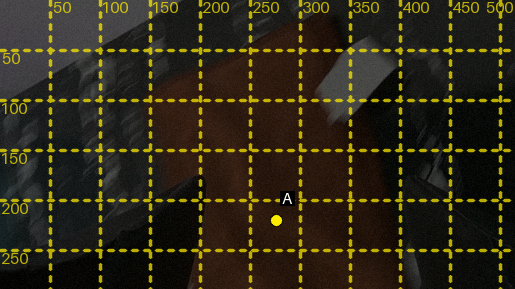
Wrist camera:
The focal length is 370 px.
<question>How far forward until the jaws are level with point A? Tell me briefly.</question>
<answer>Approx. 1.5 centimeters.</answer>
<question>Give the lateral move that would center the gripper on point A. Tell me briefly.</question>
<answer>I'd say 1.5 centimeters left.</answer>
